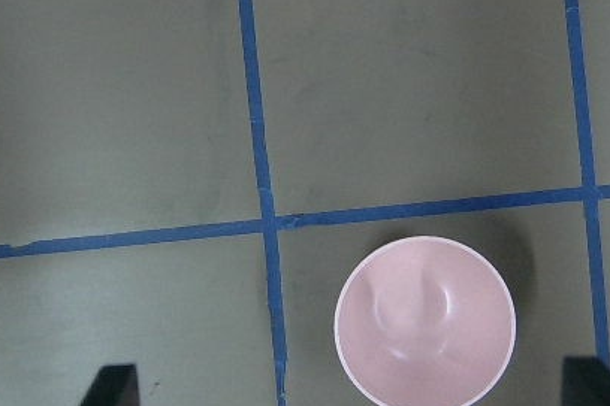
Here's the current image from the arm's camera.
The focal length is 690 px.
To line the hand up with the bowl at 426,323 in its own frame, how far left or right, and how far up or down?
Right: 8.1 cm, down: 11.9 cm
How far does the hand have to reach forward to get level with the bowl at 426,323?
33.2 cm
